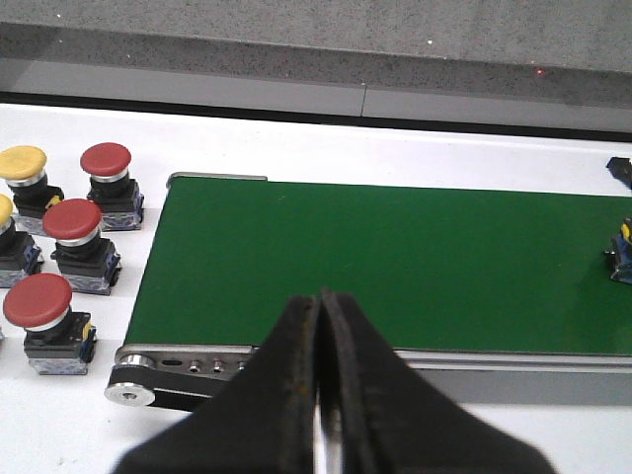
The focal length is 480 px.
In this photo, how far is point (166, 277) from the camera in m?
0.321

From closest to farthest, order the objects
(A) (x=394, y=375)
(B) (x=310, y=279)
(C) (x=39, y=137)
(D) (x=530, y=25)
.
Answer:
(A) (x=394, y=375) < (B) (x=310, y=279) < (C) (x=39, y=137) < (D) (x=530, y=25)

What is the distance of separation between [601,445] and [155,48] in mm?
518

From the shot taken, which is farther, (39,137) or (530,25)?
(530,25)

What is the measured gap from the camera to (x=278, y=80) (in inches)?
21.03

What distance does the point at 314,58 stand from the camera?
50.8 cm

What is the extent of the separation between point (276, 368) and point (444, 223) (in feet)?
1.037

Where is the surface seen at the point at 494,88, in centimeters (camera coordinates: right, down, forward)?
(19.5, -14.0, 53.7)

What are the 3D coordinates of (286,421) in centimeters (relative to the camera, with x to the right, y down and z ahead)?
(-0.4, 2.6, 6.2)

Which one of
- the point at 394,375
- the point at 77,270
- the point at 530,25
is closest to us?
the point at 394,375

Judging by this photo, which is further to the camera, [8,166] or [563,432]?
[8,166]

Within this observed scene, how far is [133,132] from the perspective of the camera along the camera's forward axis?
53.1cm

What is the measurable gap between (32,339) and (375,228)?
0.791 ft

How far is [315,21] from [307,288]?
34.3 centimetres

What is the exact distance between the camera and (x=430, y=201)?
0.392 meters

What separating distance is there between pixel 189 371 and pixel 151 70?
35.7 centimetres

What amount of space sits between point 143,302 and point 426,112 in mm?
396

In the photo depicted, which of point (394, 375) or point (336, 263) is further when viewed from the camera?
point (336, 263)

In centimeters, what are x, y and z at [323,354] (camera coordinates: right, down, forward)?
(0.1, 3.0, 10.6)

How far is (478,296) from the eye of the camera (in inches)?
12.98

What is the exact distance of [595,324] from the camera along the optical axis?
12.64 inches

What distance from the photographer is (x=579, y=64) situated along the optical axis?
0.519m

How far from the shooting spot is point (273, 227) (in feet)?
1.178
